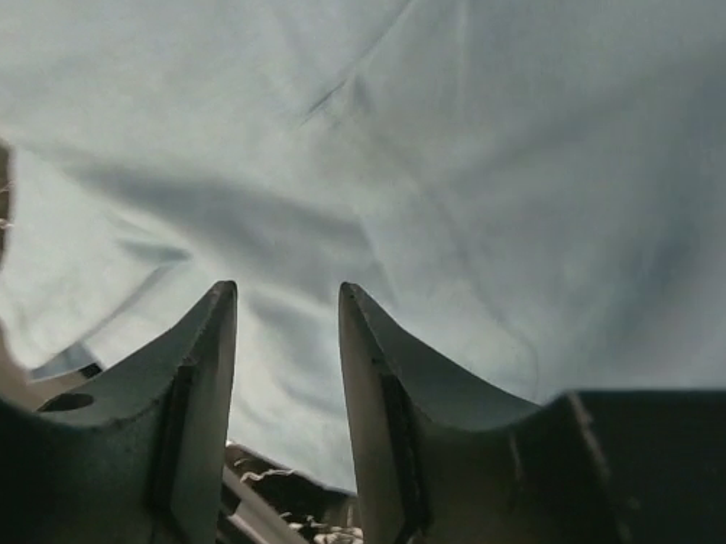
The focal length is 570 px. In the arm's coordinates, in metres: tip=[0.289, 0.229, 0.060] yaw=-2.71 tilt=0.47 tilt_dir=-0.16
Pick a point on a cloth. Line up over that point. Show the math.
Cloth: at (449, 90)
Spot straight below the gripper: (337, 211)
Error right in the image ~ 0.029 m
Error up in the image ~ 0.046 m
Image right, in the arm's axes = (cos(yaw), sin(yaw)) = (cos(-2.71), sin(-2.71)) = (-0.908, -0.418)
Image up, in the arm's axes = (-sin(yaw), cos(yaw)) = (0.418, -0.908)
Move = error right * image right + error up * image up = 0.029 * (-0.908, -0.418) + 0.046 * (0.418, -0.908) = (-0.007, -0.054) m
Target = tip + move = (0.289, 0.229) + (-0.007, -0.054) = (0.282, 0.175) m
Length of the move = sqrt((-0.007)**2 + (-0.054)**2) = 0.054 m
Lined up already (within 0.02 m)? 0.054 >= 0.02, so no
